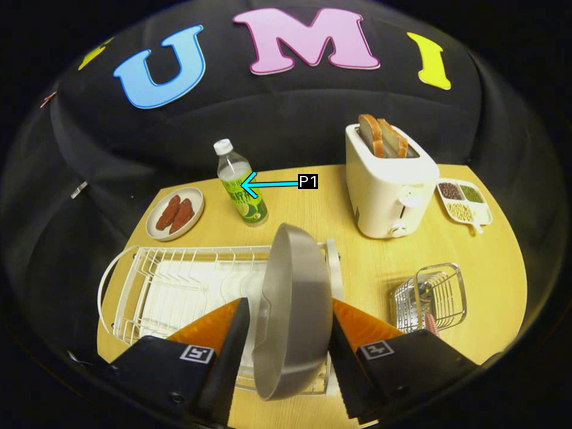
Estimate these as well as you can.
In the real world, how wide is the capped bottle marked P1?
5.6 centimeters
